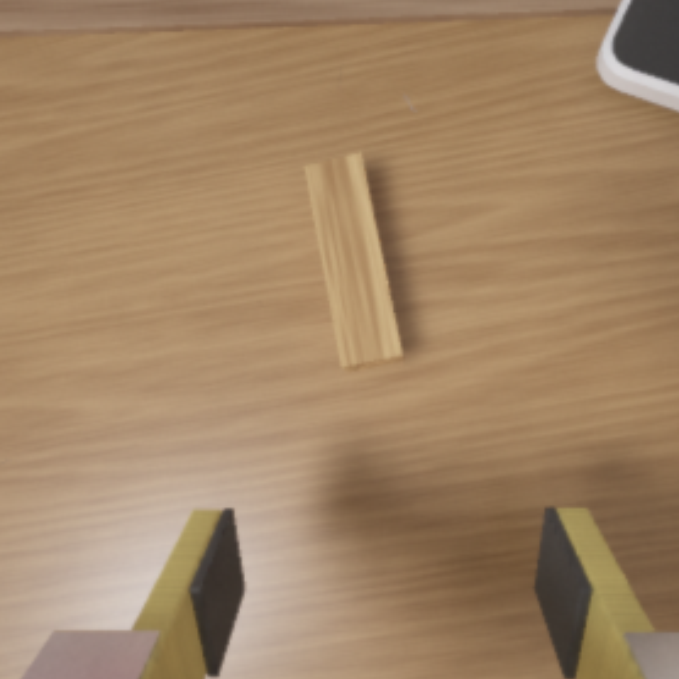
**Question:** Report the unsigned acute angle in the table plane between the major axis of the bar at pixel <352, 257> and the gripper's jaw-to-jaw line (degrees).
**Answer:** 79

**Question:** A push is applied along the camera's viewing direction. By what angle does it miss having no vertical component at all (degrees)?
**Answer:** 76

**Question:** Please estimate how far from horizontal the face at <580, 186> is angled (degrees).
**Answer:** 0

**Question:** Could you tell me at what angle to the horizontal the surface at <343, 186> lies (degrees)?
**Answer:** 0

